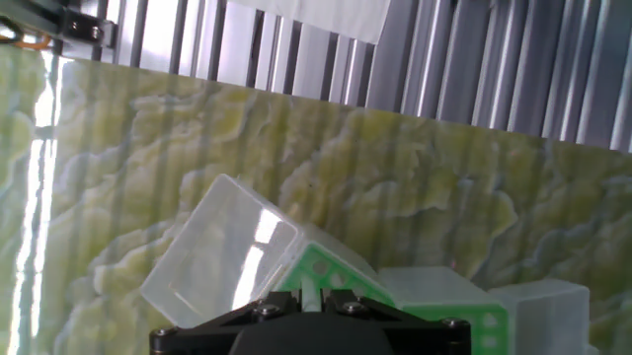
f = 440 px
the point at [286, 156] z-depth (cm): 47.7
the point at [168, 257] camera depth (cm): 47.9
distance camera to the point at [66, 146] (cm): 46.6
distance camera to the point at [487, 205] (cm): 49.0
